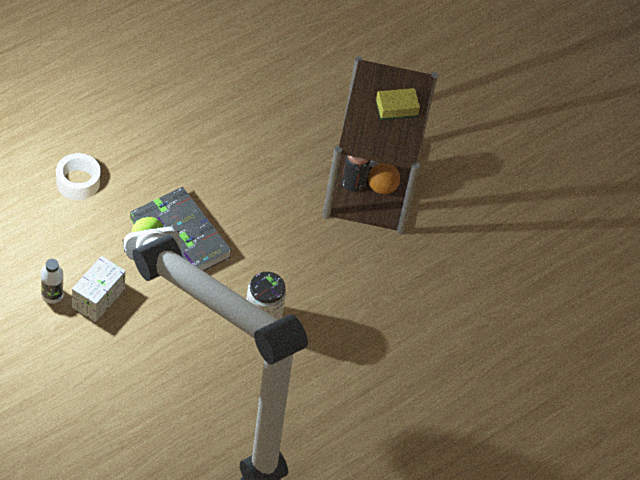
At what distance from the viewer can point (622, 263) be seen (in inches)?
200.99

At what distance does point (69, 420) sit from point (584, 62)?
169.1cm

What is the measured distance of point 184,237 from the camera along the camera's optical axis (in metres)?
4.981

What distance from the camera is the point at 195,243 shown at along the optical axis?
195.84 inches

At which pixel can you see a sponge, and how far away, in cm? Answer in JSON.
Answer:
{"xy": [397, 104], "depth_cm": 492.4}

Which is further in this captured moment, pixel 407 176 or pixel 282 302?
pixel 407 176

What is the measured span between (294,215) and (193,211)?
0.248m

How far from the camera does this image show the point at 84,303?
482.6 centimetres

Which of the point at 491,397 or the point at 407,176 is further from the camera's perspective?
the point at 407,176

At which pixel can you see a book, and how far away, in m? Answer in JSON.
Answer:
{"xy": [190, 226], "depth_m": 5.001}

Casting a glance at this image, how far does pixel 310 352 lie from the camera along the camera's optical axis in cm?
487.1

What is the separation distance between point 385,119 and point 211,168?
0.477 m

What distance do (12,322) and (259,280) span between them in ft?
1.892

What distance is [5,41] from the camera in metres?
5.304

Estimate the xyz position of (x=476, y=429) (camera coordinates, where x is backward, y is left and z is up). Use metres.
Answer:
(-4.798, -0.356, -0.431)

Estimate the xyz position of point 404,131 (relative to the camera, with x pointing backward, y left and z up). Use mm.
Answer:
(-4928, -198, 254)

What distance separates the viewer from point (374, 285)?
4.995 metres

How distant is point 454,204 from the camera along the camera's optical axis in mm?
5155
